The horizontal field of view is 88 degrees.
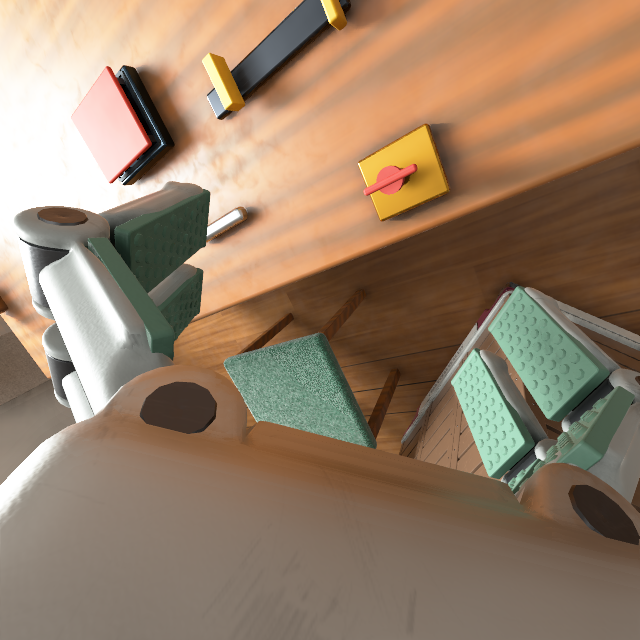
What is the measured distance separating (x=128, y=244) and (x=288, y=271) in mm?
471

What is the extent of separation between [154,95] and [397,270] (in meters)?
0.92

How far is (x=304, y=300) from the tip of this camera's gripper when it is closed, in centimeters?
133.7

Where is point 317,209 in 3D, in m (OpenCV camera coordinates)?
(-0.004, -0.160, 0.474)

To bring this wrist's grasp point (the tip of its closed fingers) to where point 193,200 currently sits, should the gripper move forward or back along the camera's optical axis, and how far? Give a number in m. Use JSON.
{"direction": "back", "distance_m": 0.029}

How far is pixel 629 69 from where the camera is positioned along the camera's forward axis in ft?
0.97

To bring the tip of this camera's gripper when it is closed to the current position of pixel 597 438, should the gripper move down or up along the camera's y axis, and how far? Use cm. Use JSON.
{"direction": "down", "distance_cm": 2.9}

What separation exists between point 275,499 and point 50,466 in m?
0.02

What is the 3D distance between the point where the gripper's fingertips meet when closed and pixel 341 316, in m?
0.98

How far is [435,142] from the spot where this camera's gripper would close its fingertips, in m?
0.34

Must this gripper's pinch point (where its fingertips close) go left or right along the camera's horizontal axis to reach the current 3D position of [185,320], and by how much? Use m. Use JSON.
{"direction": "left", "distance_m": 0.061}

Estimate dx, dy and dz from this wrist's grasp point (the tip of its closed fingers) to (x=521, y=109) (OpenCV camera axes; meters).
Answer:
(0.196, -0.208, 0.209)

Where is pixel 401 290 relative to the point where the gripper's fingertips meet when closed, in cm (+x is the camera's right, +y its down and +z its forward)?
(30.0, -10.4, 112.5)

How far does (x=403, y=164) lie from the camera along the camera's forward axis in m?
0.39

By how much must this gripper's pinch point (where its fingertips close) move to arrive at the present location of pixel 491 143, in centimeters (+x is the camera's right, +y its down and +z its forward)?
(17.7, -18.5, 23.1)

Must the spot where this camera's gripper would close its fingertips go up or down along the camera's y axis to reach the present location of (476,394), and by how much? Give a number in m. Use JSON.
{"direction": "down", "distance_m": 0.037}

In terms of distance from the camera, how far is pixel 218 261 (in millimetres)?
594

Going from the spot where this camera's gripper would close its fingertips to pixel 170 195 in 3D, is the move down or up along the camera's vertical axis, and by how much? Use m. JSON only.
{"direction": "up", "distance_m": 0.027}

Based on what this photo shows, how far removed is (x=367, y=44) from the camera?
368mm

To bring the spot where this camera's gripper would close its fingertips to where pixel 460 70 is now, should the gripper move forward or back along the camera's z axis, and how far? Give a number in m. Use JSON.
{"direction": "forward", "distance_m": 0.216}
